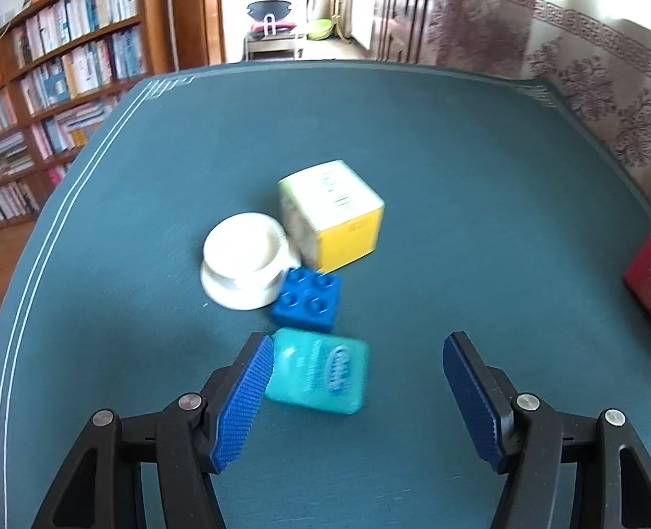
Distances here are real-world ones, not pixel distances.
Q: What's the straight distance from the spot at pixel (x=294, y=47) over to the spot at pixel (x=152, y=394)?
A: ~3443 mm
Q: What distance separates the spot at pixel (x=152, y=394) from the camera?
A: ~151 mm
Q: Which of the spot at pixel (x=415, y=141) and the spot at pixel (x=288, y=48) is the camera farther from?
A: the spot at pixel (x=288, y=48)
Q: What is the depth value of the spot at pixel (x=481, y=314)?
A: ~185 mm
Q: Say how far the spot at pixel (x=415, y=141) is from the spot at pixel (x=190, y=103).
A: ~283 mm
